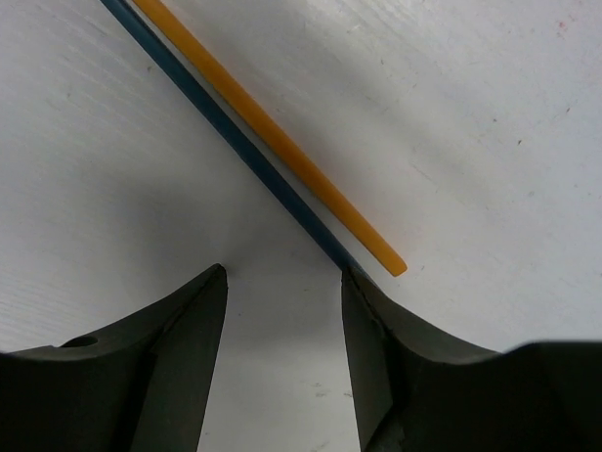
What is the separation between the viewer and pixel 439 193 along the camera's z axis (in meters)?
0.141

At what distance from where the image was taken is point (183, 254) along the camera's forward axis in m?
0.144

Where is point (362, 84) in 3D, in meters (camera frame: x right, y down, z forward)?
(0.019, -0.043, 0.118)

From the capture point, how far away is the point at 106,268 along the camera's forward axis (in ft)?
0.472

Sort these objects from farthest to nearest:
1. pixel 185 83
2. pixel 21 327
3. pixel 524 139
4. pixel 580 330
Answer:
pixel 580 330
pixel 21 327
pixel 524 139
pixel 185 83

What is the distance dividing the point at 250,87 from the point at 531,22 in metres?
0.086

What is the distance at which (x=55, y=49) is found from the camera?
104 millimetres

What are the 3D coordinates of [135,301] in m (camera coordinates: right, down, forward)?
(-0.067, 0.031, 0.154)

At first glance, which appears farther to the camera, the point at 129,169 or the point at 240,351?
the point at 240,351

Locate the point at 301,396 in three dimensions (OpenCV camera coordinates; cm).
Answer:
(0.0, 9.0, 19.9)

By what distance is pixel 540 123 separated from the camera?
13.1 centimetres

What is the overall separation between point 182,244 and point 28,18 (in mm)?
79

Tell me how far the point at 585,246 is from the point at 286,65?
148 millimetres

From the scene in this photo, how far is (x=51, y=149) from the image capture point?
11.8 centimetres

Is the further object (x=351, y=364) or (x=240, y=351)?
(x=240, y=351)

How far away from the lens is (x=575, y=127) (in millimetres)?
133

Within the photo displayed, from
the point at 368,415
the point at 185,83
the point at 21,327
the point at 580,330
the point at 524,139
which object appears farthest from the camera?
the point at 580,330

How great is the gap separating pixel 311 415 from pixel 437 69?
181 mm

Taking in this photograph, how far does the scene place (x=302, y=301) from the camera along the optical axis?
0.163m

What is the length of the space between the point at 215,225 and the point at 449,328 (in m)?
0.121

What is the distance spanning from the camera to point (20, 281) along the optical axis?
0.143 meters

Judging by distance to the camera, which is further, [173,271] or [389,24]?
[173,271]

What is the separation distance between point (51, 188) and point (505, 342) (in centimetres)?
21.1
